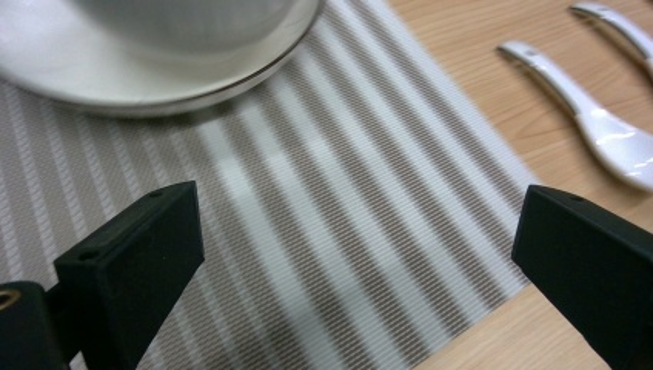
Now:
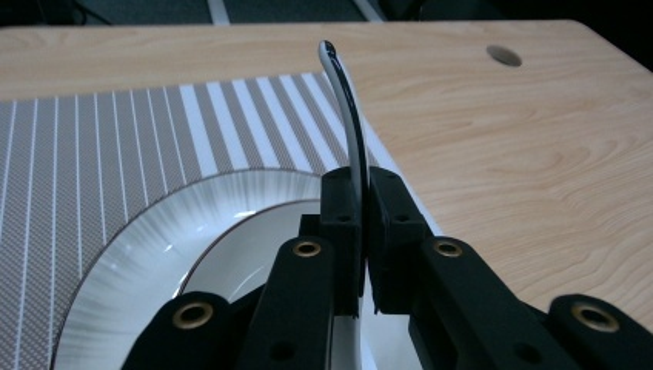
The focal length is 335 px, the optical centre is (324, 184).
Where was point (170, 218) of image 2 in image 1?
out of view
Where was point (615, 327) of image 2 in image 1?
on the gripper
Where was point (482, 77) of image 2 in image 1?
out of view
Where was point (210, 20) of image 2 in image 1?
out of view
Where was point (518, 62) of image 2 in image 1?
out of view
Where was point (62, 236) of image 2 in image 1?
out of view
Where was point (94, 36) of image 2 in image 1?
out of view
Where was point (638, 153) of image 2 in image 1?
out of view
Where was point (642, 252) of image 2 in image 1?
out of view
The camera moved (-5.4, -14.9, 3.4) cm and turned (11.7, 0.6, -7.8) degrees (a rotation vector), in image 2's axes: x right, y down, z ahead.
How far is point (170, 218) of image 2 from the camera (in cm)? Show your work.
In image 1: out of view, so can't triangulate
Estimated depth ~ 18.9 cm
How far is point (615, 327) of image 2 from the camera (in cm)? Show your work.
In image 1: it moves with the camera, so can't triangulate
Estimated depth ~ 5.4 cm
